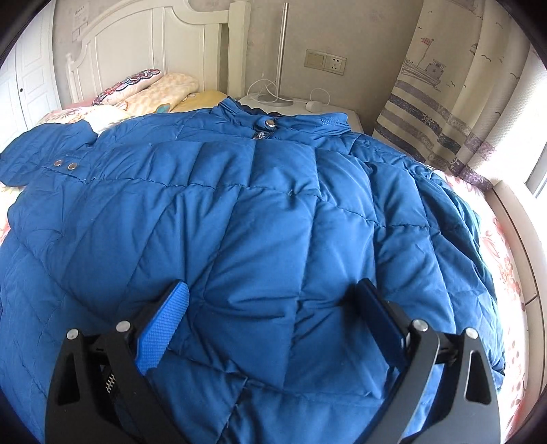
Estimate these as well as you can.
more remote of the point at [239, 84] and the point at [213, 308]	the point at [239, 84]
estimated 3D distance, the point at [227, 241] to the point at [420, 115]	69.1 centimeters
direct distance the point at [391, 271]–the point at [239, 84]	98.1 centimeters
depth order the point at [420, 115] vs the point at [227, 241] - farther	the point at [420, 115]
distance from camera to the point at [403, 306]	9.7 centimeters
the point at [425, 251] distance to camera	12.1 centimeters
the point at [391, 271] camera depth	11.4 centimeters
